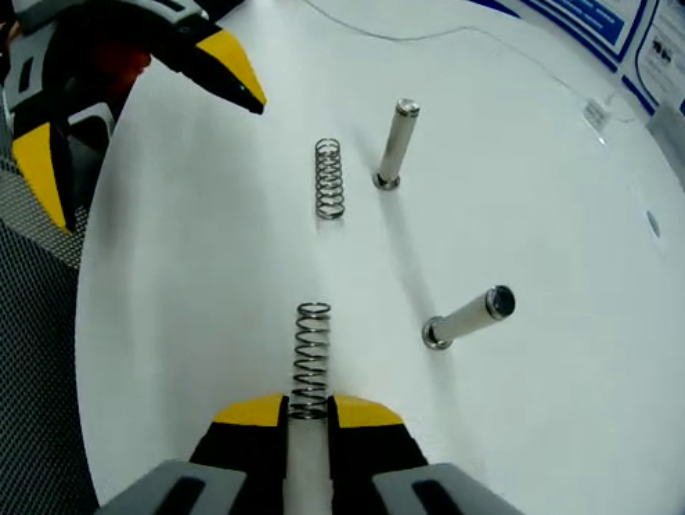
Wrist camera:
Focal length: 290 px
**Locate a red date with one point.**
not in the image

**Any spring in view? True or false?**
true

